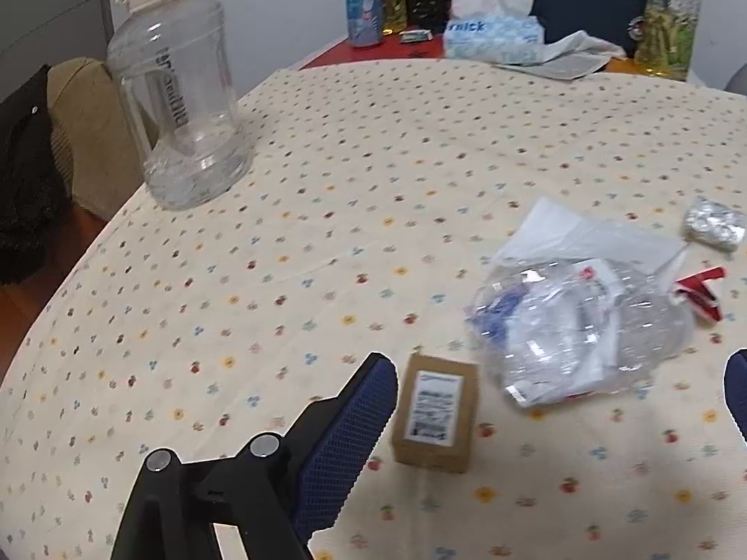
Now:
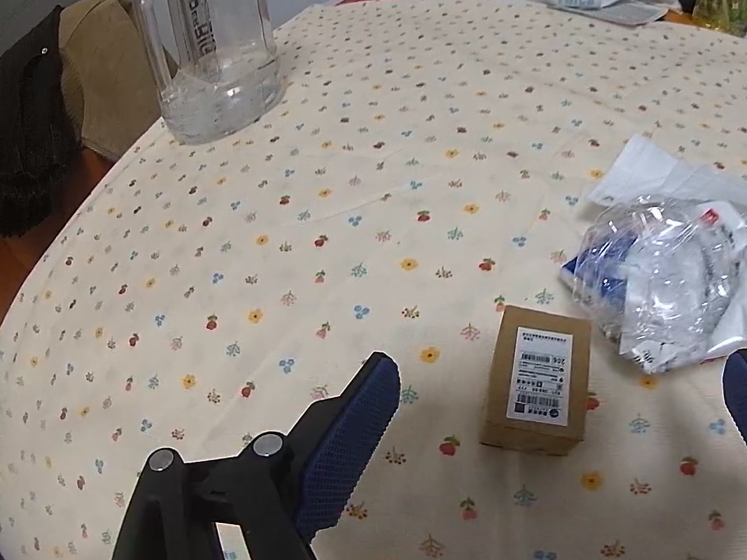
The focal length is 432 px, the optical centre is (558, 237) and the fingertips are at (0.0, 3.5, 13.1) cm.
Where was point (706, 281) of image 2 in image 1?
[580, 329]
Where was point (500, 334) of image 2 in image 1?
[407, 376]
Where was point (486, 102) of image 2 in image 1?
[423, 170]
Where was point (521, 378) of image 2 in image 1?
[418, 409]
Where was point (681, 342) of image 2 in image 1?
[553, 381]
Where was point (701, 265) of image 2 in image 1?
[576, 316]
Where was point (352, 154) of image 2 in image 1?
[306, 223]
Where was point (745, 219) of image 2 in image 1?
[619, 274]
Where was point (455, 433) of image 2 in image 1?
[379, 453]
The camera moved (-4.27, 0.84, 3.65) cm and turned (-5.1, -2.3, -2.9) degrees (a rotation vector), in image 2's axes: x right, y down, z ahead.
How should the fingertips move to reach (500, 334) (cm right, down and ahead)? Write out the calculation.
Same point in image 1: (407, 376)
Lens distortion: too large to triangulate
Depth: about 14.2 cm
Right of the camera = (x - centre x) * depth / focal length = (500 - 558) * 14.2 / 432 = -1.9 cm
Down from the camera = (y - centre y) * depth / focal length = (334 - 237) * 14.2 / 432 = 3.2 cm
Offset = (right, down, depth) - fingertips = (-1.9, 3.2, 14.2) - (0.0, 3.5, 13.1) = (-1.9, -0.3, 1.1) cm
Between the fingers? maybe
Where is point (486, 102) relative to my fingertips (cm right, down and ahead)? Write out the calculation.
Same point in image 1: (423, 170)
Lens distortion: too large to triangulate
Depth: about 31.1 cm
Right of the camera: about -5.4 cm
Down from the camera: about -10.2 cm
Offset = (right, down, depth) - fingertips = (-5.4, -10.2, 31.1) - (0.0, 3.5, 13.1) = (-5.4, -13.7, 18.0) cm
Between the fingers? no
